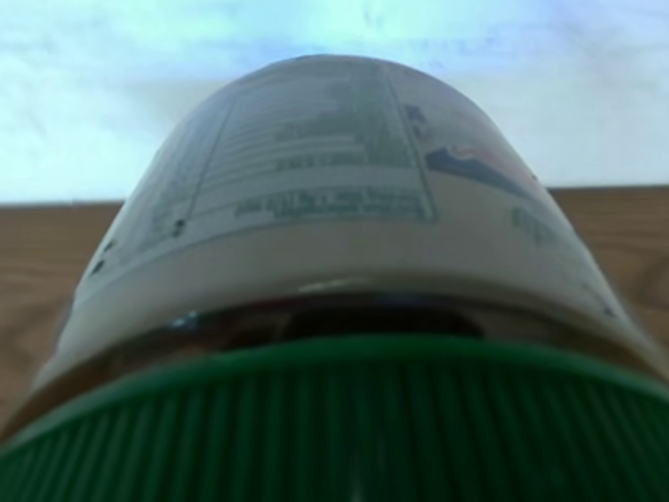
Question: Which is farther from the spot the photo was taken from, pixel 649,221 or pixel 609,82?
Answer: Pixel 649,221.

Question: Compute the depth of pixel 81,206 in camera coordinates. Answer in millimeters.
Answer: 387 mm.

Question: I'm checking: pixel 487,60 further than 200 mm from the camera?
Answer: Yes.

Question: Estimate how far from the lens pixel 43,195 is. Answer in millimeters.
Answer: 372 mm.

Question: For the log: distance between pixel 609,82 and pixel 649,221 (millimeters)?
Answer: 171 mm.

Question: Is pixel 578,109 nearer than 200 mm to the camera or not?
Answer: No.

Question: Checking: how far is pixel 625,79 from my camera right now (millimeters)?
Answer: 294 mm.

